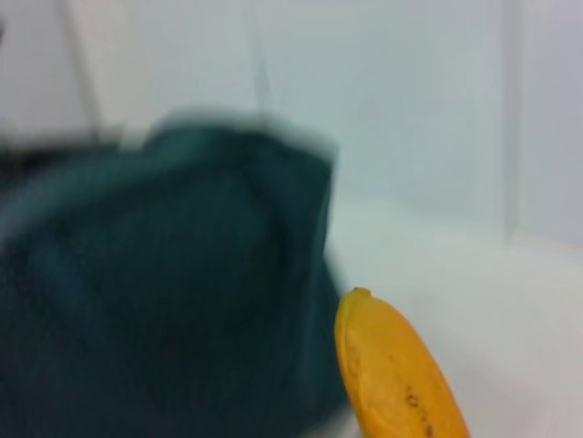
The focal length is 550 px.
What's the depth of the spot at (274, 37) in this frame? No need to be exact.
Answer:
70 cm
Judging from the image, how far is the spot at (385, 151) from the spot at (212, 49)? No need to be exact.
Answer:
35 cm
Give an estimate of the distance between the spot at (406, 90) and the spot at (118, 36). No need to be exact.
Answer:
76 cm
How much is the distance from the spot at (274, 37) to the spot at (167, 80)? No need to be exact.
Answer:
34 cm
In this photo, does the spot at (167, 80) lie less than 70 cm from the point the shot was taken from? True or false?
Answer:
False
nearer the camera? the spot at (118, 36) or the spot at (406, 90)
Answer:
The spot at (406, 90)
